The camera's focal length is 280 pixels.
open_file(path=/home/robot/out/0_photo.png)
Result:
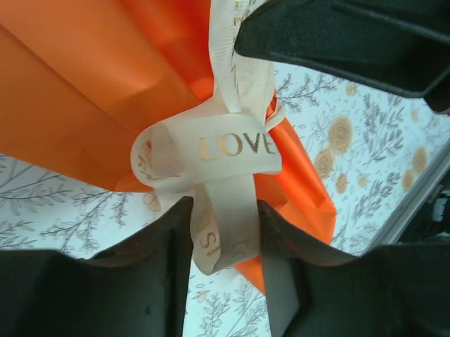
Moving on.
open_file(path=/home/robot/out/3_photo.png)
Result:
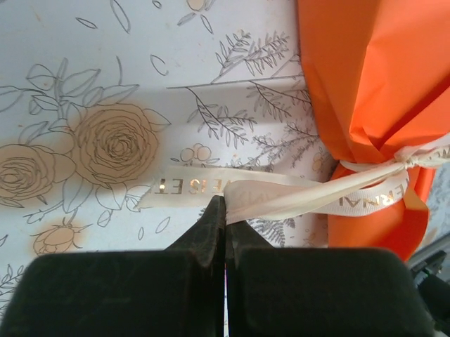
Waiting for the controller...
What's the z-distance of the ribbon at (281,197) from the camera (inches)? 5.1
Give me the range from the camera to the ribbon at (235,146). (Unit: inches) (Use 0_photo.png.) 4.2
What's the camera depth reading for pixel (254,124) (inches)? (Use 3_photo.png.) 6.7
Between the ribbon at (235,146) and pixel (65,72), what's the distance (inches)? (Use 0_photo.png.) 3.0
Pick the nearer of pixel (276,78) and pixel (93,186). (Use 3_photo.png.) pixel (93,186)
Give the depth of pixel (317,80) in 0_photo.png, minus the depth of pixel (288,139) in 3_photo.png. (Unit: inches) 3.3
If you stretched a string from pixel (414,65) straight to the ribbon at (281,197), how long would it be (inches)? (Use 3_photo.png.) 3.5
